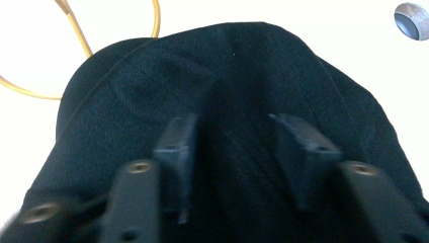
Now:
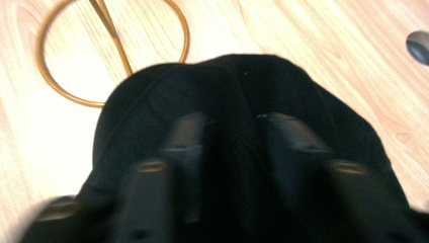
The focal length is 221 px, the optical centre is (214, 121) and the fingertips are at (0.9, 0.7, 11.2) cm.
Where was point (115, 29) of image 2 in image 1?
[69, 3]
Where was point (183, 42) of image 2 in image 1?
[154, 14]
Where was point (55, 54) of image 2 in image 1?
out of view
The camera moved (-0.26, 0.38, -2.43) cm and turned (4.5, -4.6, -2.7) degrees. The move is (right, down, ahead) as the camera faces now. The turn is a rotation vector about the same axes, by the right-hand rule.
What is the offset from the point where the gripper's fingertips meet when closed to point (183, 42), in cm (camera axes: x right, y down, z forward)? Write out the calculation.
Match in image 1: (154, 14)
Lens distortion: small
Without the rotation = (154, 14) rotated by (-4.5, 4.6, 2.7) degrees = (179, 34)
Shift in y = 34 - 42 = -8 px, too small to triangulate
Depth by eye ~ 24.3 cm
Right of the camera = (x - centre x) * depth / focal length = (183 - 214) * 24.3 / 221 = -3.4 cm
Down from the camera = (y - centre y) * depth / focal length = (42 - 121) * 24.3 / 221 = -8.7 cm
Offset = (right, down, depth) - fingertips = (-3.4, -8.7, 24.3) - (0.9, 0.7, 11.2) = (-4.3, -9.4, 13.1) cm
Between the fingers? no
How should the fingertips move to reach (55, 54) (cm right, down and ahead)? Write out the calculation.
Match in image 1: out of view, so can't triangulate
Depth by eye ~ 22.8 cm
Right of the camera ~ -16.6 cm
Down from the camera ~ -7.0 cm
Offset = (right, down, depth) - fingertips = (-16.6, -7.0, 22.8) - (0.9, 0.7, 11.2) = (-17.5, -7.7, 11.6) cm
Between the fingers? no
